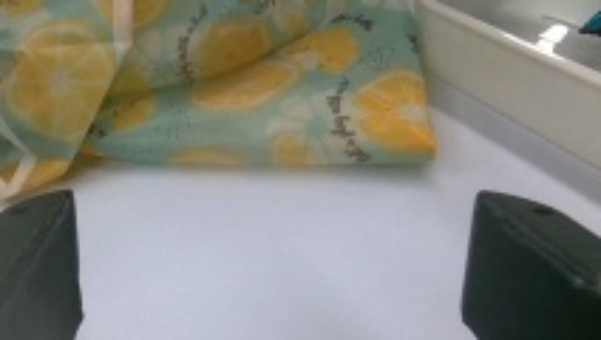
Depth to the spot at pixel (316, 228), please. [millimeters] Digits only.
227
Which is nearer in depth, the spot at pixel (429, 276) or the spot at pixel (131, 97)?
spot at pixel (429, 276)
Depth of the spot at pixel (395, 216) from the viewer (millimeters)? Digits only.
227
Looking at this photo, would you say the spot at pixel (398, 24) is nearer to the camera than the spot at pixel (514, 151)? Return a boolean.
false
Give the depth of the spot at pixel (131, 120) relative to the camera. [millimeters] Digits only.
261
